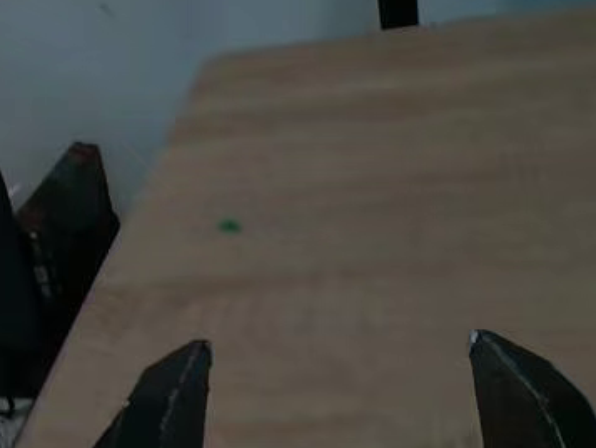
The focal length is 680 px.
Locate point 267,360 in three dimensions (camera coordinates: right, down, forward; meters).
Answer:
(-0.014, 0.062, 0.305)

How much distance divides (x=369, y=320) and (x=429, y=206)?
89 mm

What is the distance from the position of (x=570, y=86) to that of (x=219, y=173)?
0.762 feet

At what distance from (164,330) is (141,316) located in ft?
0.063

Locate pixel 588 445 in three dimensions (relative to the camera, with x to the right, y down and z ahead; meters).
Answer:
(0.034, 0.026, 0.078)

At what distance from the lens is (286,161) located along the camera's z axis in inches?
17.52

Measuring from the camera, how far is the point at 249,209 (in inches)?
16.05

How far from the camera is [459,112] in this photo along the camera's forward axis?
44.8 cm

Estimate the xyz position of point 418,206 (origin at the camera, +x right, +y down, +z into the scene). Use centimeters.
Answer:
(6.6, -0.9, 37.6)

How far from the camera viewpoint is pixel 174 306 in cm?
34.9

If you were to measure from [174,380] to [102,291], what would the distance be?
0.294 m

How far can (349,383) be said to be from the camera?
0.284m

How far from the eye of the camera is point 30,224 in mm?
1010

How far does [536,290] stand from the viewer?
0.302 meters

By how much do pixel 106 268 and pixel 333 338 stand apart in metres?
0.153

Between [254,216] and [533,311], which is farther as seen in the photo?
[254,216]

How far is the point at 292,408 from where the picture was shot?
0.277 metres

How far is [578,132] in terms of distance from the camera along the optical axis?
39.8cm

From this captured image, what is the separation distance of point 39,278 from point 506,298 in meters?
0.890

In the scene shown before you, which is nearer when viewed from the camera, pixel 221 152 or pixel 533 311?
pixel 533 311
